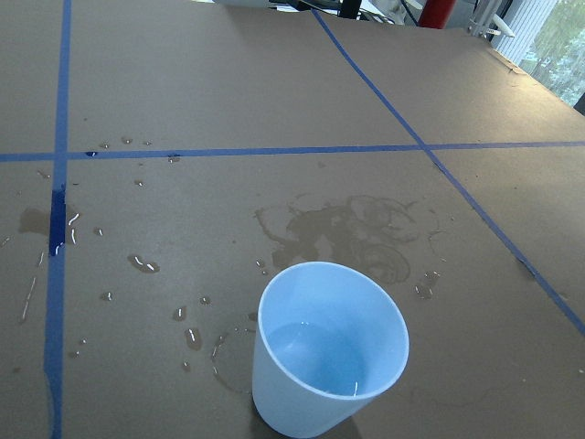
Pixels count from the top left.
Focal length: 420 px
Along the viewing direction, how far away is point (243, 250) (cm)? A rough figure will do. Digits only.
34

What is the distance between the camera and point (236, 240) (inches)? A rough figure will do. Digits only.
14

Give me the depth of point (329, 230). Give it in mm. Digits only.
380

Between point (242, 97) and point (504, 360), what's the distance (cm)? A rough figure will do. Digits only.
39

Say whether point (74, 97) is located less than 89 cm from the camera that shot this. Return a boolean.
true

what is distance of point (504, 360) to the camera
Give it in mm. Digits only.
322

